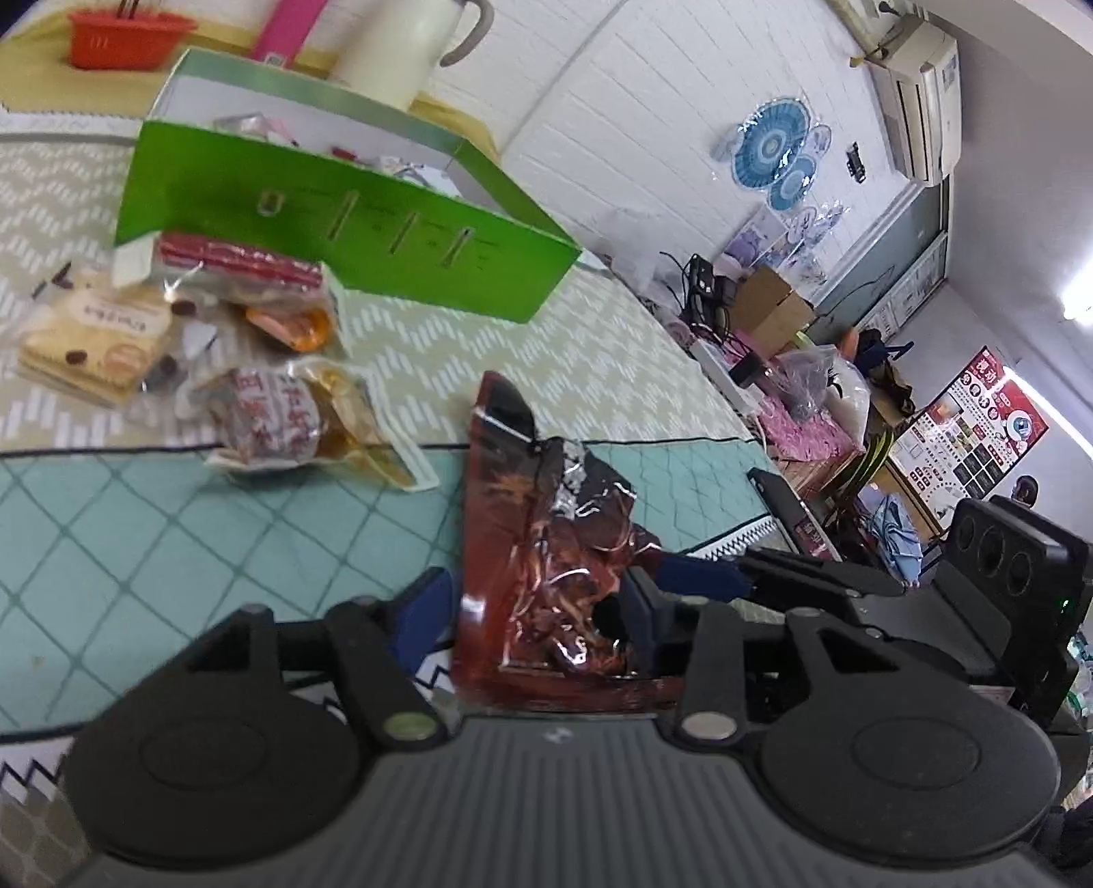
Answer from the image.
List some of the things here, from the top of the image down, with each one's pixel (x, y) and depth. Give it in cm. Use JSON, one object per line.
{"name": "white pitcher", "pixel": [397, 46], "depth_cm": 47.1}
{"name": "clear plastic snack package", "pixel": [258, 126], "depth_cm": 22.2}
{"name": "clear plastic snack package", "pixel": [433, 178], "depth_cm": 29.6}
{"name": "green box", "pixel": [492, 250], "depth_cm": 28.4}
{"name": "red snack package", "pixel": [181, 251], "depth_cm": 14.3}
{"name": "clear plastic snack package", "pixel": [294, 301], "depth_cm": 17.9}
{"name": "cardboard box", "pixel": [766, 307], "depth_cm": 151.7}
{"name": "clear plastic snack package", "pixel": [303, 411], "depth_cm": 14.6}
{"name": "red wall calendar", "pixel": [983, 423], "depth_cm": 201.1}

